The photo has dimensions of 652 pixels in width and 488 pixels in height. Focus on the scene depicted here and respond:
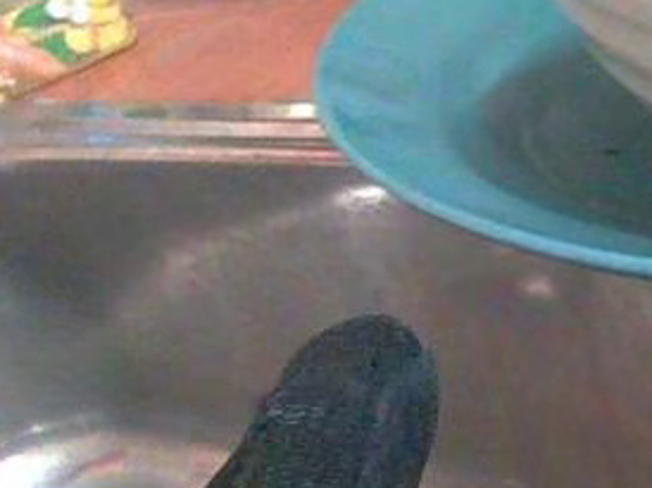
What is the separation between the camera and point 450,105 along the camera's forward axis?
0.754 feet

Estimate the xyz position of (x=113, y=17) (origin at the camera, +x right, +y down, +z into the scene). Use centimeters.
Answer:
(-8.8, -9.6, 44.1)

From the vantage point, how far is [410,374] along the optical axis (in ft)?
0.306

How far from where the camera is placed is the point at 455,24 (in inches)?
10.32

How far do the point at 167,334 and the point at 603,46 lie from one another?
259 millimetres

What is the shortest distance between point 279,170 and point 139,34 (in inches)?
6.93

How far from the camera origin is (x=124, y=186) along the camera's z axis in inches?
13.93

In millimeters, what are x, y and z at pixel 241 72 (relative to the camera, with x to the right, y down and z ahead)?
(-31, -65, 388)

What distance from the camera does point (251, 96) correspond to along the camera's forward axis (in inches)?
14.43

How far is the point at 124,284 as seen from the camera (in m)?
0.381

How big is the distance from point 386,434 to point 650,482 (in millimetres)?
225

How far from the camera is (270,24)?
0.421 metres

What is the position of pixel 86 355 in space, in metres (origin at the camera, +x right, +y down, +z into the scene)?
(-0.095, 0.046, 0.416)

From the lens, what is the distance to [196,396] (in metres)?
0.406

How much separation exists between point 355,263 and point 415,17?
85mm

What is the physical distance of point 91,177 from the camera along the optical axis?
35.9cm
